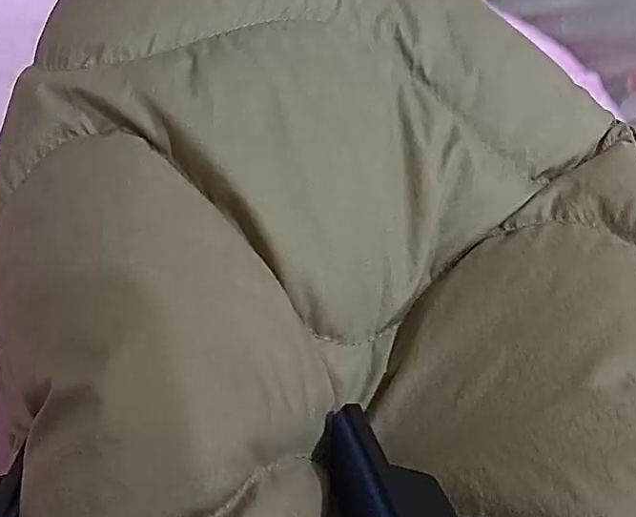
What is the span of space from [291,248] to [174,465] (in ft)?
0.20

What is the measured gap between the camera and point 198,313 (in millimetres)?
99

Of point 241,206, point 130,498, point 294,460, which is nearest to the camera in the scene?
point 130,498

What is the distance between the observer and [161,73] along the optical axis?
0.13 m

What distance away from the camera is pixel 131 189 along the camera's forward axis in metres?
0.11

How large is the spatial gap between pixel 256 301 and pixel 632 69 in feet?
2.60

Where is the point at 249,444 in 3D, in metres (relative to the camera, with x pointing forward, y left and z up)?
(0.091, 0.010, -0.030)

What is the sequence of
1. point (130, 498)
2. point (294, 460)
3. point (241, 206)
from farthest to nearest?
point (241, 206) → point (294, 460) → point (130, 498)

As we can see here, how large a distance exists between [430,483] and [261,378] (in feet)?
0.11

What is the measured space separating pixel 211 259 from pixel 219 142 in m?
0.03

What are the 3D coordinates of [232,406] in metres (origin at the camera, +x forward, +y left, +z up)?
(0.092, 0.013, -0.024)

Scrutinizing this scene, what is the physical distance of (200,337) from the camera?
96 millimetres

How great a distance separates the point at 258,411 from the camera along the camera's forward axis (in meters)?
0.10

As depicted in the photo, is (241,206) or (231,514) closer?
(231,514)

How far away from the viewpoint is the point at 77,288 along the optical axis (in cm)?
9.9

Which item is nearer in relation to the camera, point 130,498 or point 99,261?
point 130,498

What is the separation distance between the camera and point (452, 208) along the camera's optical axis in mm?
167

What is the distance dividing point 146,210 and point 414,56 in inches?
3.94

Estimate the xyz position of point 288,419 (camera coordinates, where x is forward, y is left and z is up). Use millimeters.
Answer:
(101, 5, -28)

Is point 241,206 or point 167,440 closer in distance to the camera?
point 167,440

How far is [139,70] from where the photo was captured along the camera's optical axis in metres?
0.13

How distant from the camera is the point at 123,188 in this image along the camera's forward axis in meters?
0.11
